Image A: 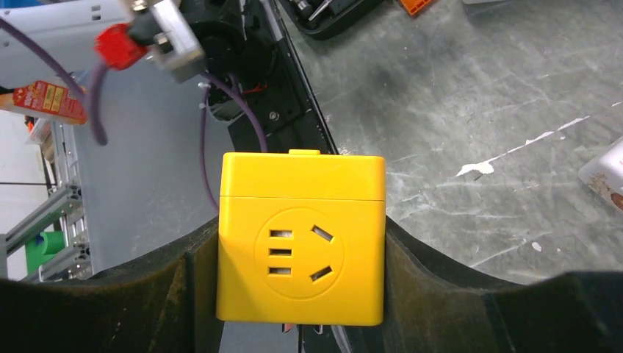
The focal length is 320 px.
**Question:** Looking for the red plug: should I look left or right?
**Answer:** Left.

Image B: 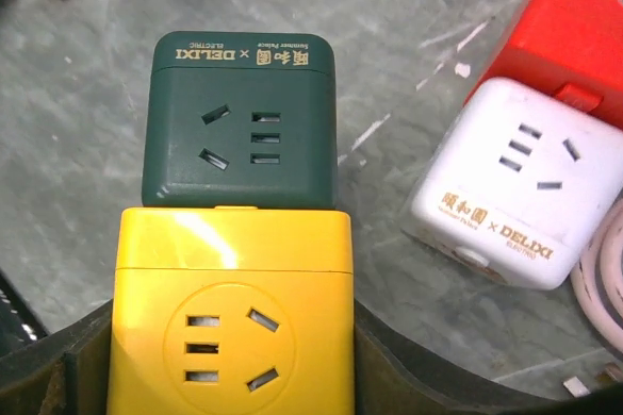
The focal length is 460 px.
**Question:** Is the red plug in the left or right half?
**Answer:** Right.

